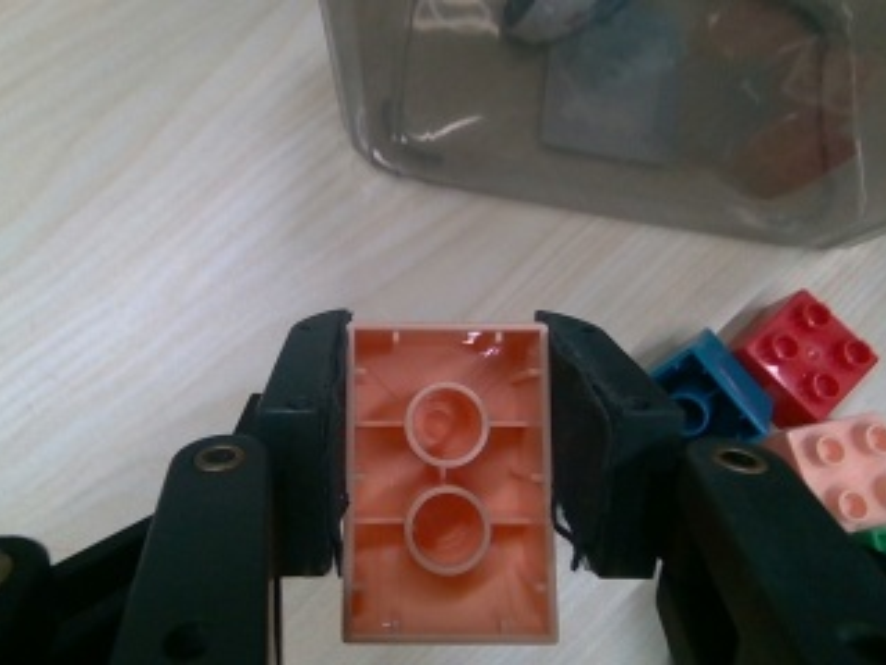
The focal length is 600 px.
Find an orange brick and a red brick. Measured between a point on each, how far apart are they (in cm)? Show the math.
Orange brick: at (447, 480), depth ≈ 9.3 cm
Red brick: at (804, 350), depth ≈ 18.9 cm
Offset across the image ≈ 12.4 cm
Depth offset = 18.9 - 9.3 = 9.6 cm
Straight-line distance = √(offset across the image² + depth offset²) = √(12.4² + 9.6²) = 15.7 cm
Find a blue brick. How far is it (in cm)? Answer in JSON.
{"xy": [712, 397], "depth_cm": 18.2}
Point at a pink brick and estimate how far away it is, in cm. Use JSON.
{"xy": [859, 466], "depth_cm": 17.9}
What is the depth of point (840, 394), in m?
0.182
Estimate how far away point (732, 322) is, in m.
0.211
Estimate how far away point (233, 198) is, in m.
0.216
